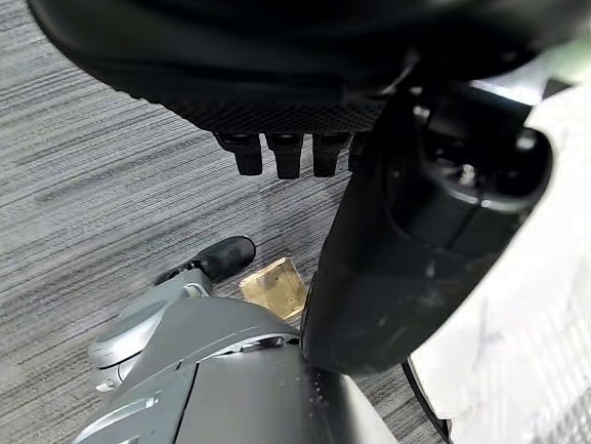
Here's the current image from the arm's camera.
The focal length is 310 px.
Give the depth of point x=330, y=347 relative to the camera.
A: 27 cm B: 14 cm C: 7 cm
C
Give the depth of point x=332, y=255 relative to the camera.
A: 16 cm B: 10 cm C: 7 cm D: 25 cm
C
Give the depth of point x=352, y=269 relative to the camera.
A: 22 cm B: 6 cm C: 41 cm D: 11 cm
B
Give the depth of point x=12, y=278 relative to the camera.
A: 55 cm B: 32 cm
A
Give the depth of point x=10, y=237 relative to the camera.
A: 55 cm B: 91 cm
A
Give the depth of point x=91, y=191 relative to the camera.
A: 29 cm B: 15 cm C: 58 cm
C
How far away does point x=338, y=234 sit from the point where this was shot?
A: 6 cm B: 3 cm
A
Kindly provide the distance between point x=338, y=234 and point x=330, y=347. (in centimeters)
3 cm.
